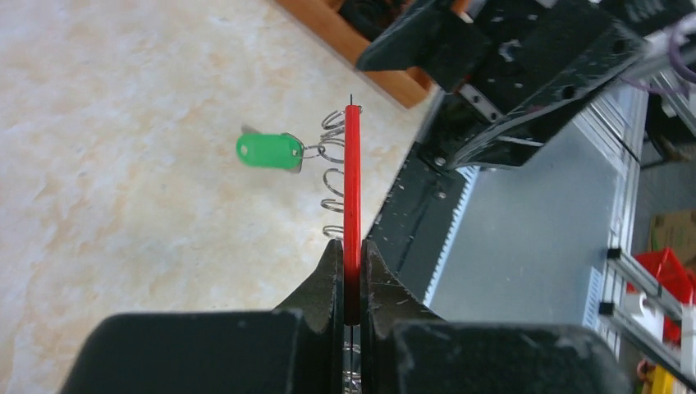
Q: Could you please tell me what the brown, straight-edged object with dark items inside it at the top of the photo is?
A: It looks like an open box or tray.
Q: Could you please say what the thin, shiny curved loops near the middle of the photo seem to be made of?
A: Metal wire
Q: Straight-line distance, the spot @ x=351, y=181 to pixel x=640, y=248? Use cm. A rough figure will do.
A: 314 centimetres
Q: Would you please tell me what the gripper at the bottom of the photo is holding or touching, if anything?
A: A narrow red strip with hooks
